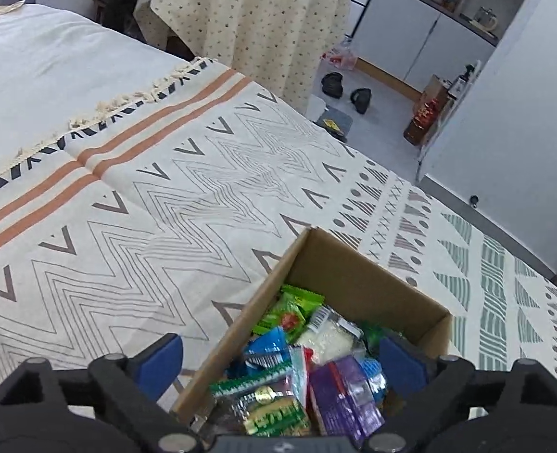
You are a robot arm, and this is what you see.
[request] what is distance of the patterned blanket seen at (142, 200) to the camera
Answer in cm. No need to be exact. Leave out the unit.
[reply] 40
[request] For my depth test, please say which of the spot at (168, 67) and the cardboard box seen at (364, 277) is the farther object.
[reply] spot at (168, 67)
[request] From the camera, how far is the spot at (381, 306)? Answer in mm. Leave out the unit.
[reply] 311
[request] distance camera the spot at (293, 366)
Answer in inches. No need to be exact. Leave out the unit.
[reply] 10
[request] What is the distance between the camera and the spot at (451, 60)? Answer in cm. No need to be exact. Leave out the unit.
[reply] 216
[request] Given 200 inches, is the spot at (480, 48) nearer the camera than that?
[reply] yes
